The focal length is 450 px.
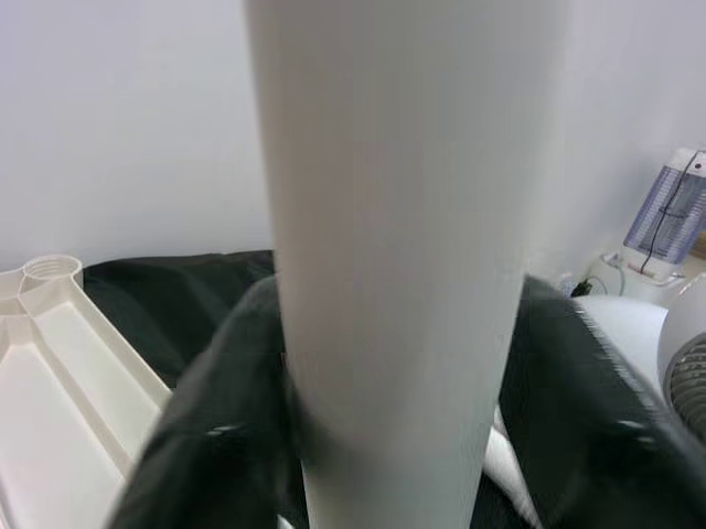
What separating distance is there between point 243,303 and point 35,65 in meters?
0.499

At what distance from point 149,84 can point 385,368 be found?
21.28 inches

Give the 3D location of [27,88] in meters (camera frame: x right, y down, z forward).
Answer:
(-0.325, -0.171, 0.431)

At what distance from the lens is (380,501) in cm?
6.8

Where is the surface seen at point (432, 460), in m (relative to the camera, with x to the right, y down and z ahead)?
(0.011, 0.029, 0.065)

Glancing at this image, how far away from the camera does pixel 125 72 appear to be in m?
0.474

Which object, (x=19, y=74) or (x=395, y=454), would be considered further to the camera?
(x=19, y=74)

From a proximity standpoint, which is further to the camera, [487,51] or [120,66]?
[120,66]

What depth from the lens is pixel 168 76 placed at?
50.1cm

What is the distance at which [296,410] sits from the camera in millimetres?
66

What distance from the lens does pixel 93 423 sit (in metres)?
0.416

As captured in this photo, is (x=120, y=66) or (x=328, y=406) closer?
(x=328, y=406)

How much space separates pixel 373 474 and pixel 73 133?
537 mm

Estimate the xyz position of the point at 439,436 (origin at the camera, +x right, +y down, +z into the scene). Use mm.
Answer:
(11, 25, 63)

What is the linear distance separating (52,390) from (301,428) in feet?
1.593

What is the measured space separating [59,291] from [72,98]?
225 mm

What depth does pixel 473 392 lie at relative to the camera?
0.199 feet

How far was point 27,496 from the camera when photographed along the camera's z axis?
0.356 metres

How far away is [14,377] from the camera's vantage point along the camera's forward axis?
0.443m

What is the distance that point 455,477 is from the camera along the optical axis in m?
0.070

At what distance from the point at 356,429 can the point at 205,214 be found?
594mm
